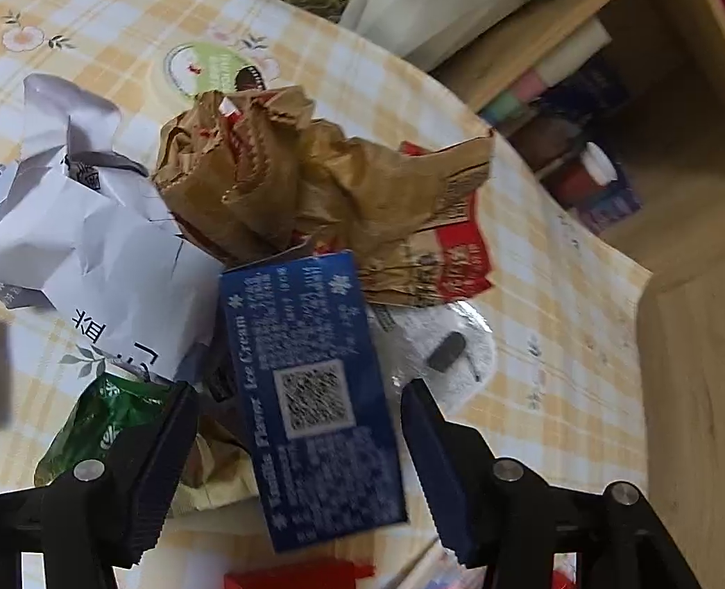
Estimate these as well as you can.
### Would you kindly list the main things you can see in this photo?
There is a blue ice cream box, a crumpled brown paper bag, crumpled white packaging, a green wrapper, a clear plastic item and a checked tablecloth, with black gripper fingers in front.

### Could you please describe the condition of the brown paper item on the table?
Crumpled

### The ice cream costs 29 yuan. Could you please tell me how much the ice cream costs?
29 yuan

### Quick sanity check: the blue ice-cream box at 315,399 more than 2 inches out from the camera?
yes

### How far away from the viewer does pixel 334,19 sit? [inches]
roughly 17.4 inches

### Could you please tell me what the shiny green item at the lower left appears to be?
A crumpled wrapper

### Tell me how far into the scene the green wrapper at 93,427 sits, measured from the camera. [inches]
roughly 4.6 inches

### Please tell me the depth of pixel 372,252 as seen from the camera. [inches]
roughly 6.8 inches

